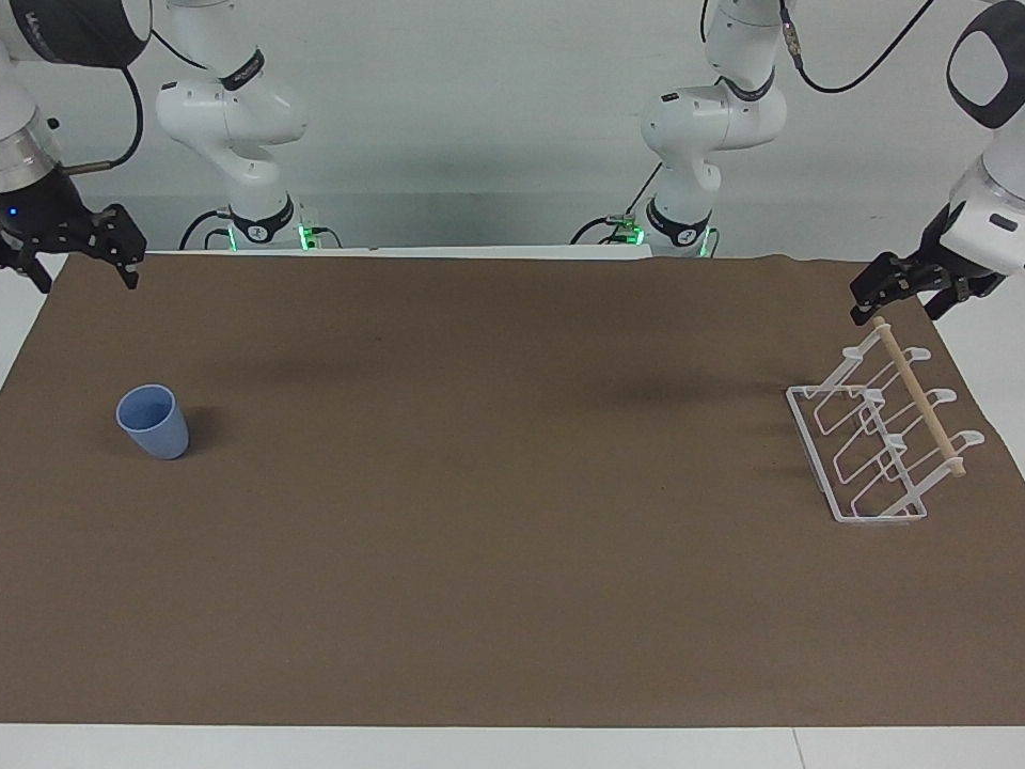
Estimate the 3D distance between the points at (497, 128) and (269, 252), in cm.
78.8
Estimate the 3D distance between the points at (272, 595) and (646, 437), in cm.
59.2
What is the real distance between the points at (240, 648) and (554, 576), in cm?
41.7
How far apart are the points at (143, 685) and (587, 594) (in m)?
0.57
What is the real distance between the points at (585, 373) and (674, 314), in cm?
21.2
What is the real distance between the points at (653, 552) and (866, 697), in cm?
29.5
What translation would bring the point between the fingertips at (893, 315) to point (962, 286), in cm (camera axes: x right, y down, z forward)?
2.8, -2.3, -6.8
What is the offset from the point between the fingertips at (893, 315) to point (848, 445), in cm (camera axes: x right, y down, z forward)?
9.2, 17.3, 24.4
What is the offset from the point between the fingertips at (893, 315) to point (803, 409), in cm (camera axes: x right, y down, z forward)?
4.6, 12.0, 28.7
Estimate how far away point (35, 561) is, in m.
0.89
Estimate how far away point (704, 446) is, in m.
1.01
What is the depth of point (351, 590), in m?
0.88
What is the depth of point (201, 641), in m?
0.83
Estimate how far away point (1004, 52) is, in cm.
53.9
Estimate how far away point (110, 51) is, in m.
0.54
